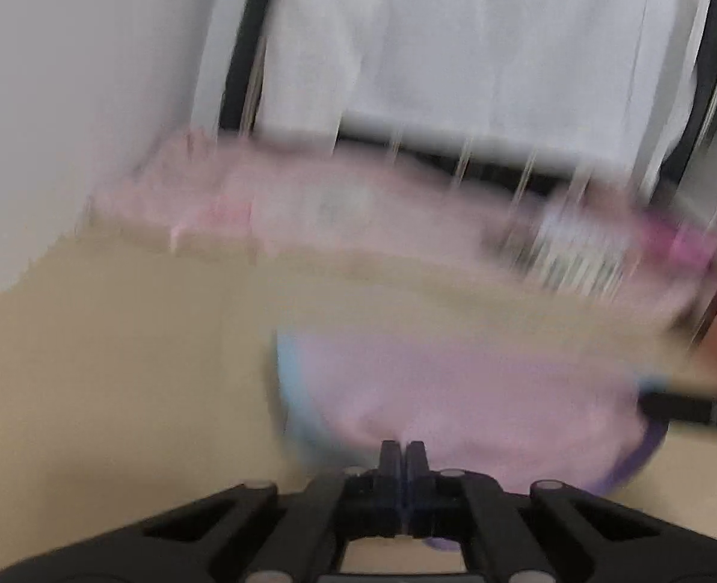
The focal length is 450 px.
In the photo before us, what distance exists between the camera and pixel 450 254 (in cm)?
56.7

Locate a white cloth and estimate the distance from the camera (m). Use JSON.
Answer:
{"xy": [493, 32], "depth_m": 0.646}

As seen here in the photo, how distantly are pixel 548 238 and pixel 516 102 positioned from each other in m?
0.304

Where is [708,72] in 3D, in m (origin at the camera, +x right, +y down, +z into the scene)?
(0.782, -0.551, 0.705)

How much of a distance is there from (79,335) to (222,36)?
28.18 inches

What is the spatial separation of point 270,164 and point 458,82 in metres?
0.339

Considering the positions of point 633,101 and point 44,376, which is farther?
point 633,101

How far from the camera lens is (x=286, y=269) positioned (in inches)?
18.16

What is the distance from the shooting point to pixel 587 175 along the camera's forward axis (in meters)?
0.745

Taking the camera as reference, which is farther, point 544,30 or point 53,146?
point 544,30

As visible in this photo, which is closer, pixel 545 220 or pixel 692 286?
pixel 545 220

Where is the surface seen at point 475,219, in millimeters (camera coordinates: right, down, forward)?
(199, -126, 746)

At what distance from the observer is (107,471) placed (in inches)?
7.73

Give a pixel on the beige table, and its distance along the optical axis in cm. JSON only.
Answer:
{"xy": [102, 393], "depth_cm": 24.9}

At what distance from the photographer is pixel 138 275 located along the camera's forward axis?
1.290ft

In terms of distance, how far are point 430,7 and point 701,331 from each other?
0.701 meters

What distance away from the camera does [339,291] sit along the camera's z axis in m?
0.442

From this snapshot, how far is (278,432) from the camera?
0.253m

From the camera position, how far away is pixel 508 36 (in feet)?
2.123
